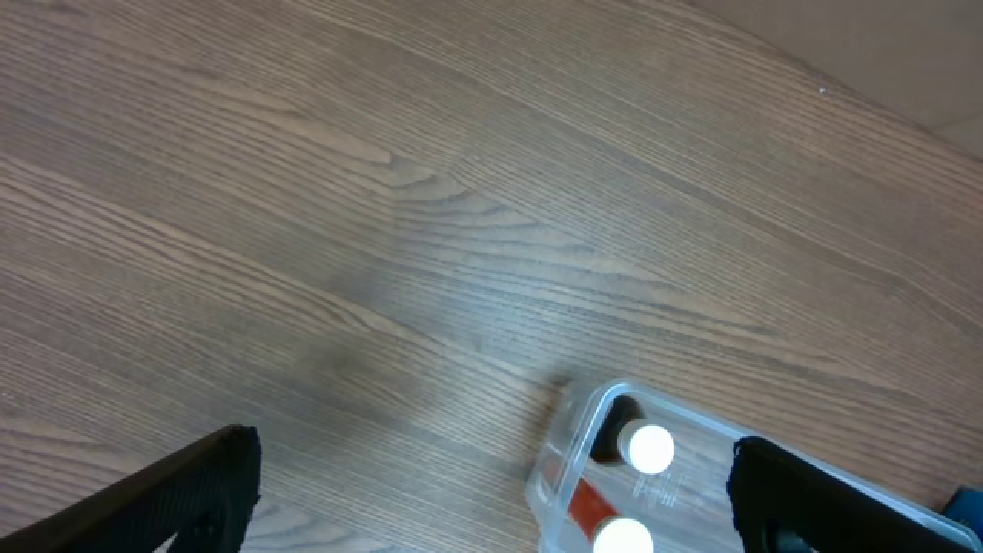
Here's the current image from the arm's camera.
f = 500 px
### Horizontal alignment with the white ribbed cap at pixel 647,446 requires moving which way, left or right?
Right.

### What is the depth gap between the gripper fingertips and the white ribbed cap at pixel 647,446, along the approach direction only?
159 millimeters.

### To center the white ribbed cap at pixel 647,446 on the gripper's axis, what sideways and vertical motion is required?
94 millimeters to the right, 155 millimeters down.

